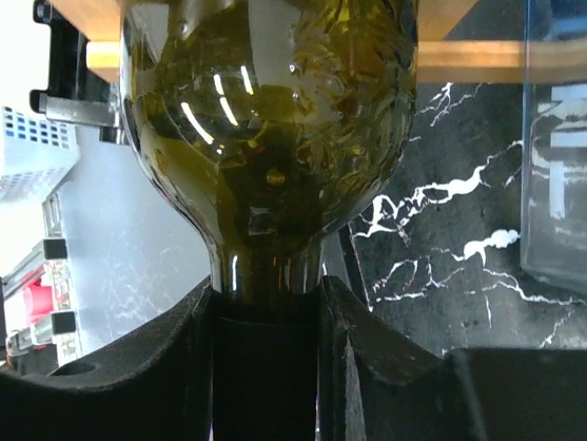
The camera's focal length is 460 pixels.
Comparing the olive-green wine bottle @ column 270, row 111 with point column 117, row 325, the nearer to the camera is the olive-green wine bottle @ column 270, row 111.
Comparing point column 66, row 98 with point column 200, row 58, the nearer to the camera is point column 200, row 58.
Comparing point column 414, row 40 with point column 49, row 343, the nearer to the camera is point column 414, row 40.
